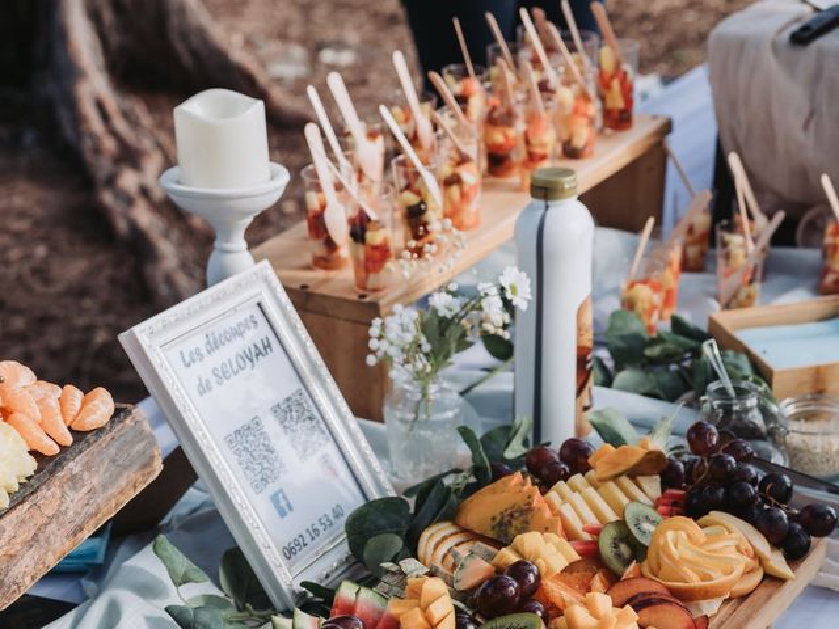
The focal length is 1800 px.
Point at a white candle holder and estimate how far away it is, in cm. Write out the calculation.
Location: (227, 215)
Endpoints: (219, 281), (230, 188)
Span in the image = √((230 − 219)² + (281 − 188)²) = 94 px
True span ≈ 7.9 cm
Depth = focal length × true span / span in the image = 1800 × 7.9 / 94 = 151.3 cm
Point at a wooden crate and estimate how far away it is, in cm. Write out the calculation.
Location: (502, 202)
Endpoints: (310, 328), (663, 151)
Span in the image = √((663 − 310)² + (328 − 151)²) = 395 px
True span ≈ 40.3 cm
Depth = focal length × true span / span in the image = 1800 × 40.3 / 395 = 183.6 cm
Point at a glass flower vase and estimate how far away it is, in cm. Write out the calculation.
Location: (422, 429)
Endpoints: (417, 481), (431, 381)
Span in the image = √((431 − 417)² + (481 − 381)²) = 101 px
True span ≈ 9.0 cm
Depth = focal length × true span / span in the image = 1800 × 9.0 / 101 = 160.4 cm
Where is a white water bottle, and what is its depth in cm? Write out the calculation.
Location: (555, 309)
Endpoints: (555, 168), (555, 446)
Span in the image = 446 − 168 = 278 px
True span ≈ 24.5 cm
Depth = focal length × true span / span in the image = 1800 × 24.5 / 278 = 158.6 cm
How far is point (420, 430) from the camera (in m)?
1.601
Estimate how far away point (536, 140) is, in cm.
194.0
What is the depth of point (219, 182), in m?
1.506
